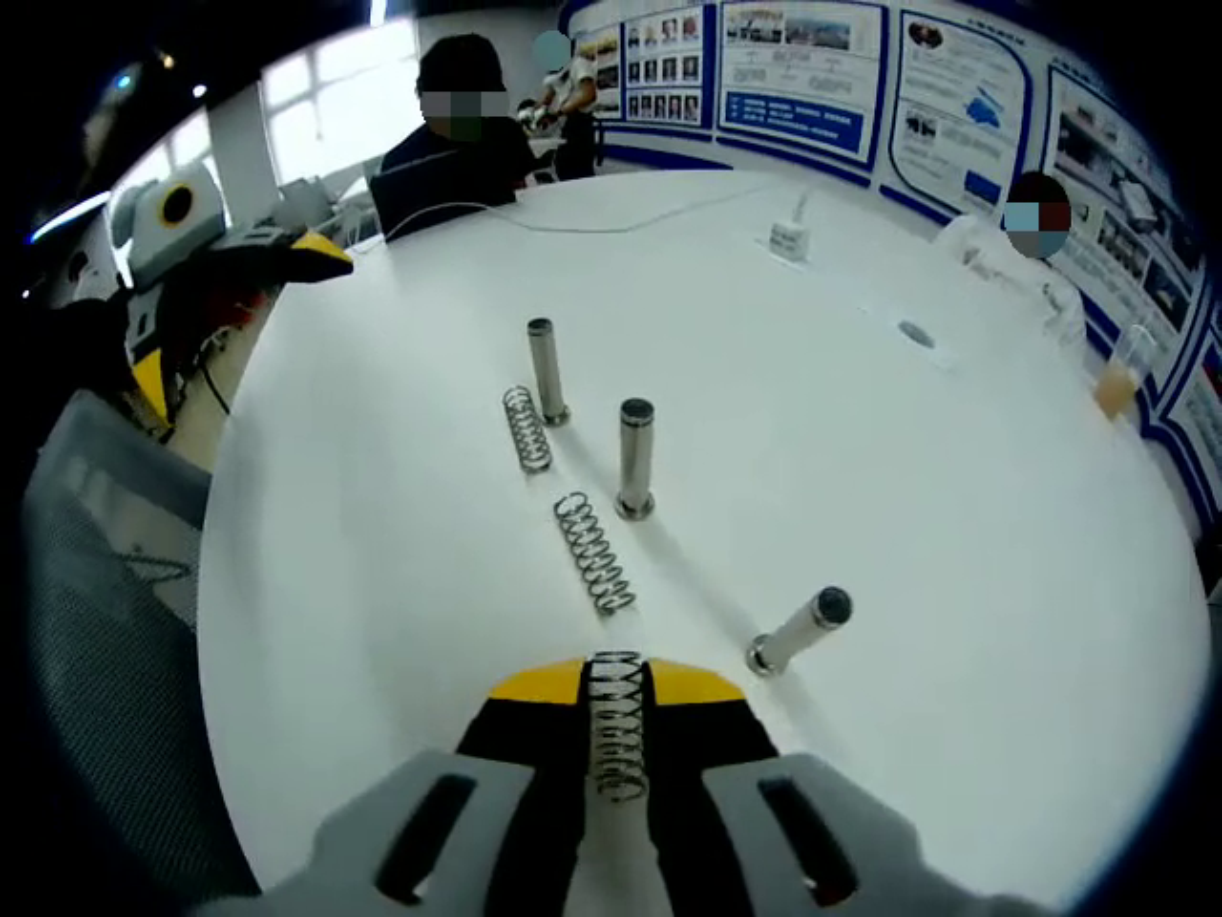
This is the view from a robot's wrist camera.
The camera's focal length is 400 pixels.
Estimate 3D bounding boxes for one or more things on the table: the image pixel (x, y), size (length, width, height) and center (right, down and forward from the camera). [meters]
- silver metal pin: [825, 612], [0.014, 0.013, 0.056], [0.056, 0.056, 0.108] m
- silver metal pin: [634, 501], [0.013, 0.010, 0.057], [0.009, 0.004, 0.153] m

